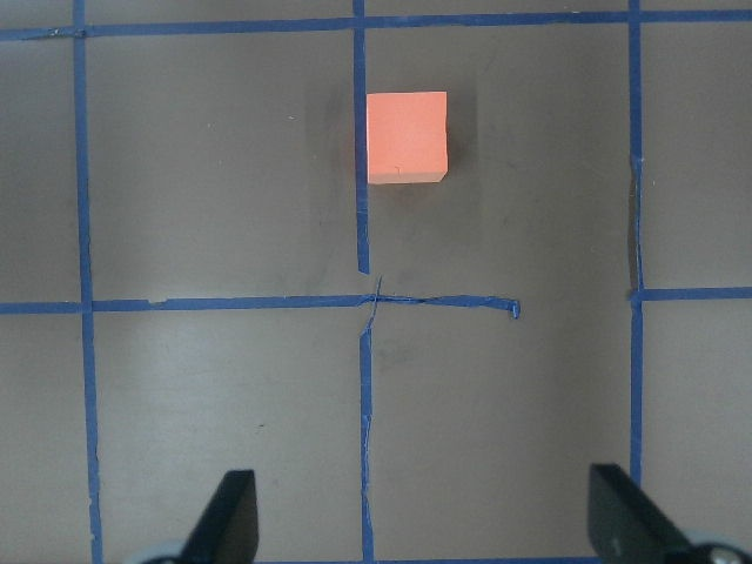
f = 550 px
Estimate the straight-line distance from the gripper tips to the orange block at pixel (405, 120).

313 mm

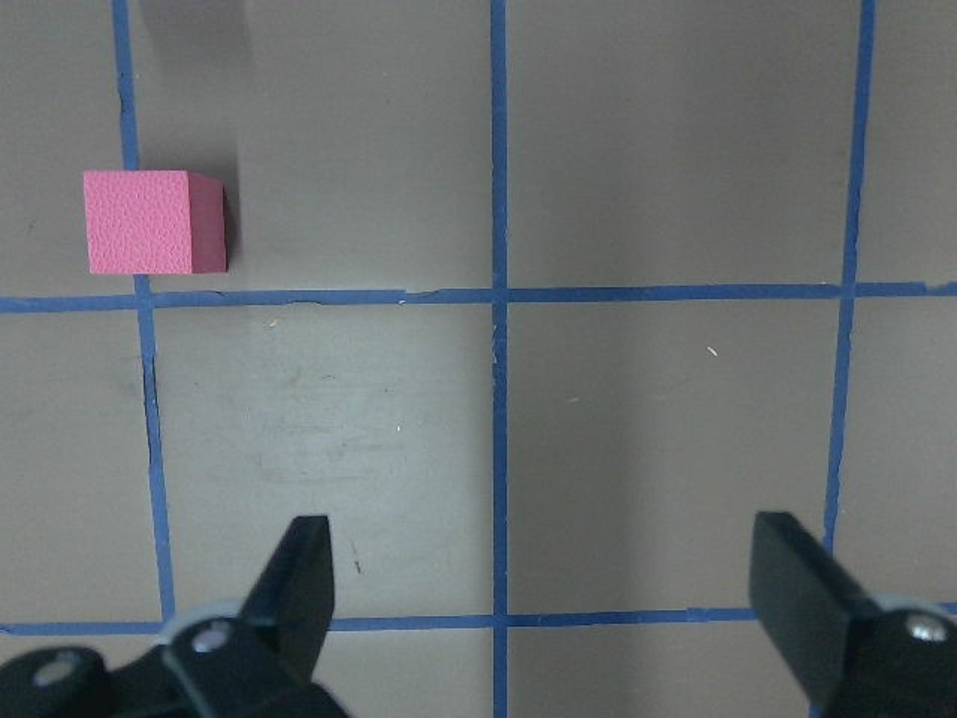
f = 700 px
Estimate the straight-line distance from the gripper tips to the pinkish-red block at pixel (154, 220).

341 mm

